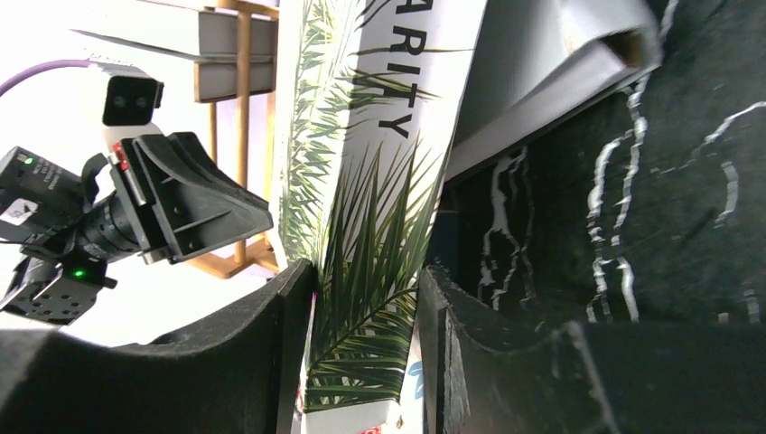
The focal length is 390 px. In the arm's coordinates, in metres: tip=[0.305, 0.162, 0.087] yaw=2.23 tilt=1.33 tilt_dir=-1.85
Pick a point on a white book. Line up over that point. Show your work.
White book: pixel (562, 50)
Where the gripper would land: (513, 260)
Gap right in the picture ~ 0.063 m
Gap up in the picture ~ 0.064 m
Picture right, in the arm's axes = (cos(yaw), sin(yaw)) = (cos(2.23), sin(2.23)) = (-0.612, 0.790)
Picture up, in the arm's axes = (-sin(yaw), cos(yaw)) = (-0.790, -0.612)
Move = gap right * picture right + gap up * picture up = 0.063 * (-0.612, 0.790) + 0.064 * (-0.790, -0.612) = (-0.089, 0.011) m
New position = tip + move = (0.305, 0.162) + (-0.089, 0.011) = (0.216, 0.173) m
Length of the move = sqrt((-0.089)**2 + 0.011**2) = 0.090 m
Already lined up (within 0.02 m)? 0.090 >= 0.02, so no
